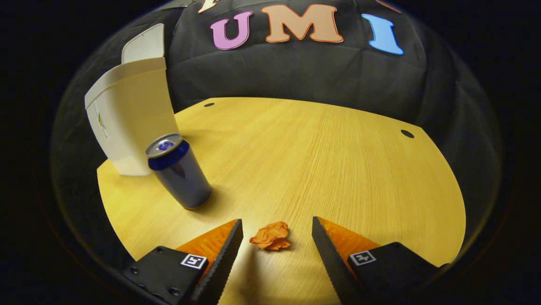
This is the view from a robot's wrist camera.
(1) From the camera, how far is the small crumpled orange paper near (271,236), in inches?
Solution: around 5.6 inches
(2) Please tell me the depth of the dark blue pop can near (178,172) as seen from the camera. Measure in inches.
Solution: around 6.2 inches
(3) From this vantage point, how far off is the wooden table near (314,156), in inches?
Solution: around 11.5 inches
(4) depth of the spot at pixel (187,90)
Measure in inches.
Solution: around 32.2 inches
(5) How far apart are the wooden table near (314,156) and the dark blue pop can near (178,172) in real space, point to point, in inches?
Solution: around 9.3 inches
(6) What's the camera depth reading for the spot at pixel (293,280), in inches?
Solution: around 4.1 inches
(7) Estimate the distance between the camera and the spot at pixel (142,202). Measure in inches.
Solution: around 7.9 inches
